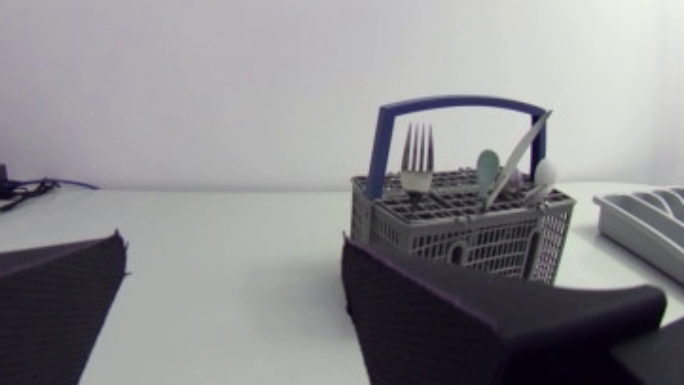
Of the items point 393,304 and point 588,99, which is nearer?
point 393,304

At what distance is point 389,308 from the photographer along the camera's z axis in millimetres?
78

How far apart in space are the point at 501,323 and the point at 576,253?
62.3cm

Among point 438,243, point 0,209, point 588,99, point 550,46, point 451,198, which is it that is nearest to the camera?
point 438,243

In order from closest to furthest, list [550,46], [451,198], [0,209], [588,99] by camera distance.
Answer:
[451,198] → [0,209] → [550,46] → [588,99]

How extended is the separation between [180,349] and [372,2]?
2.146 feet

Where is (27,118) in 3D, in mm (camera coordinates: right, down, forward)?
(-616, -133, 674)

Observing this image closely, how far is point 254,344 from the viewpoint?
0.37 m

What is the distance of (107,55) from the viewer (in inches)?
26.45

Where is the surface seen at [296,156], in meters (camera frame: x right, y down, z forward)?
(-0.085, -0.067, 0.799)

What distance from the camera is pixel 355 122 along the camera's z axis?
800mm

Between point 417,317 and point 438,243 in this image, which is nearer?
point 417,317

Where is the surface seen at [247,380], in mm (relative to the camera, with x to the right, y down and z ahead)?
(-71, 157, 327)

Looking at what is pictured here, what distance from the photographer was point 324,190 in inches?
32.72

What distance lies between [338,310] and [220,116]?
45.9 cm

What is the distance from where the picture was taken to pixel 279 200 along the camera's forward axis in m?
0.76

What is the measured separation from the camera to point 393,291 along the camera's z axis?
0.254ft

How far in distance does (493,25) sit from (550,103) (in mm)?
226

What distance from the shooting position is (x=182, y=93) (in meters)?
0.72

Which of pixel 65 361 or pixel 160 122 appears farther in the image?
pixel 160 122

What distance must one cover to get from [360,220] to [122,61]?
54.7 cm

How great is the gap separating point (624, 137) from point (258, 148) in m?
0.93

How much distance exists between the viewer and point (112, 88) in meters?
0.69
